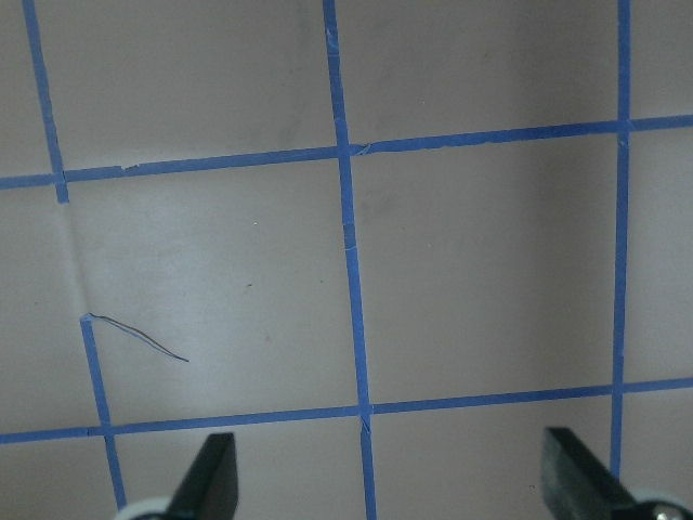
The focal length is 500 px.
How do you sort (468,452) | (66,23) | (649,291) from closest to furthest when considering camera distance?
(66,23) → (649,291) → (468,452)

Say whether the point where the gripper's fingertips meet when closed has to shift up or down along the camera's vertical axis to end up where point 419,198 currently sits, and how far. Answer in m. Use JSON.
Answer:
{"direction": "up", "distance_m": 0.111}

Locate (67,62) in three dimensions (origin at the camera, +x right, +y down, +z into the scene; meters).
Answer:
(-0.232, -0.164, 0.414)

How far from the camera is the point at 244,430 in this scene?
18.97 inches

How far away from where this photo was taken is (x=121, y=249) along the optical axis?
0.446m

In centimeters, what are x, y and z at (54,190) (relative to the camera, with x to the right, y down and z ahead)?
(-25.5, -6.1, 43.5)

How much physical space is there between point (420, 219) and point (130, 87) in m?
0.269

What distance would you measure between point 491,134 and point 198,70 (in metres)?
0.250

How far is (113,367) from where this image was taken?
46.8 cm

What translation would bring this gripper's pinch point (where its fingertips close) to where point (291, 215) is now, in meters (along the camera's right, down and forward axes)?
(-0.062, -0.097, 0.280)

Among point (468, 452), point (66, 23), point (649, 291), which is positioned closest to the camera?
point (66, 23)

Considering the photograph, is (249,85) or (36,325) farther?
(36,325)

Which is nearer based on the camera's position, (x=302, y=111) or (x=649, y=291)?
(x=302, y=111)

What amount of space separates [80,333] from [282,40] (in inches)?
12.44

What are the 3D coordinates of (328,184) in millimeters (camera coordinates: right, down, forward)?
(-17, -65, 435)

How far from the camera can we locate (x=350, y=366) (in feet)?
1.539

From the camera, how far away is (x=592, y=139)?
16.87 inches

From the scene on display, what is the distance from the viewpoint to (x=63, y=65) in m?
0.415

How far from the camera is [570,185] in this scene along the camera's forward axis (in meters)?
0.436

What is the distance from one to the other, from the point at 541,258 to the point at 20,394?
50.1 centimetres

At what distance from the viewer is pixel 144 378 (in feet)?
1.544

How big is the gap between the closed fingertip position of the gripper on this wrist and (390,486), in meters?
0.374

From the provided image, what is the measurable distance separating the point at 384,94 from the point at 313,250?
0.146 meters

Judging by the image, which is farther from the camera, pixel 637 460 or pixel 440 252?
pixel 637 460

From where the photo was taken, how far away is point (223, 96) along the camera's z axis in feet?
1.380

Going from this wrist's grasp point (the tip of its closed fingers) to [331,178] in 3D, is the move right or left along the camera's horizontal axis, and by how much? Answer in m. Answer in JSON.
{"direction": "left", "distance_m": 0.026}

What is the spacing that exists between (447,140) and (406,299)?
144mm
